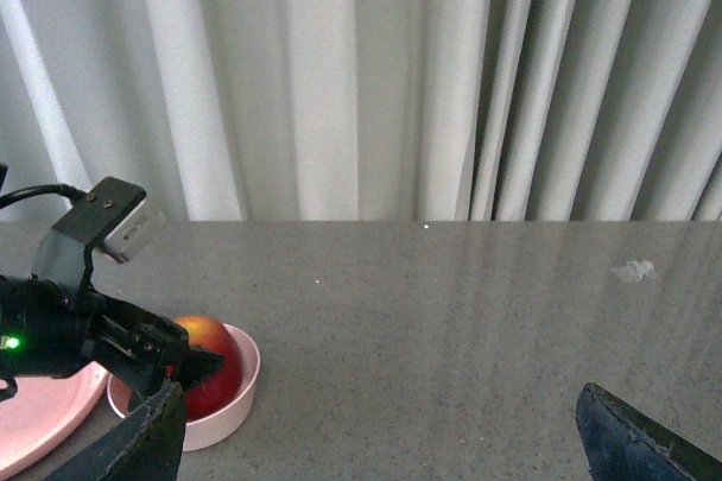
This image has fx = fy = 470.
Question: The plate seen at (11,434) — how far ahead of the fingertips along the approach axis?
[A] 7.6 inches [B] 2.5 inches [C] 4.3 inches
Answer: A

Question: The apple — how far ahead of the fingertips along the approach axis?
[A] 4.3 inches [B] 15.4 inches [C] 8.1 inches [D] 29.2 inches
Answer: C

Question: In this wrist-cam shot, is the apple on the left or the right side of the fingers?
[A] right [B] left
Answer: B

Question: From the fingertips, how would one move along the gripper's axes to arrive at the bowl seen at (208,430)?
[A] right: 4.3 inches / down: 7.9 inches / forward: 7.1 inches [B] left: 4.3 inches / up: 7.9 inches / forward: 7.1 inches [C] left: 4.3 inches / down: 7.9 inches / forward: 7.1 inches [D] right: 4.3 inches / up: 7.9 inches / forward: 7.1 inches
Answer: C

Question: Should the TCP slide left or right to align with the plate seen at (11,434)?
[A] left [B] right
Answer: A

Question: What's the vertical misalignment between the gripper heading and the plate seen at (11,434), seen in the wrist cam?
[A] up: 8.6 inches [B] down: 8.6 inches
Answer: B

